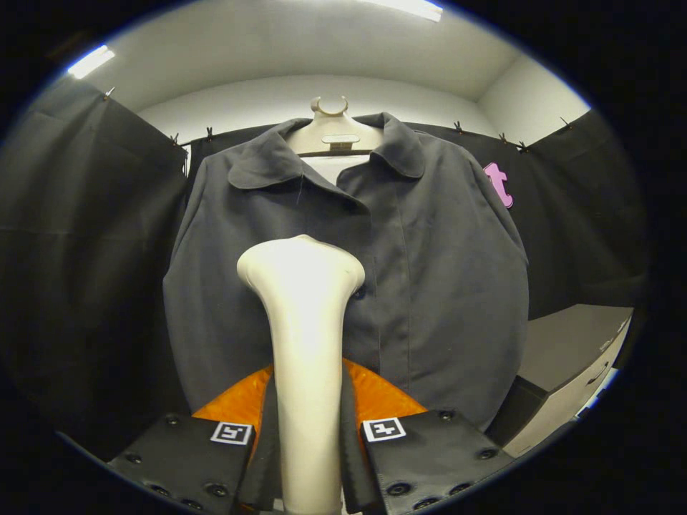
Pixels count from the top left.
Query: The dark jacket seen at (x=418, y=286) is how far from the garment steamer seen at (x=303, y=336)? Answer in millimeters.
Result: 157
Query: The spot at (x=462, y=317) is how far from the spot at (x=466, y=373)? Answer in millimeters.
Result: 74
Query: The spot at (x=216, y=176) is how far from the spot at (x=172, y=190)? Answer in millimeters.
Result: 863
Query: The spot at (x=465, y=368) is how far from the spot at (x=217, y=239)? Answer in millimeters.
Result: 317
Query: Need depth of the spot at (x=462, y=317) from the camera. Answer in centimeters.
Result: 22.5
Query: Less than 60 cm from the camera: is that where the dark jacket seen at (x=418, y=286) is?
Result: yes
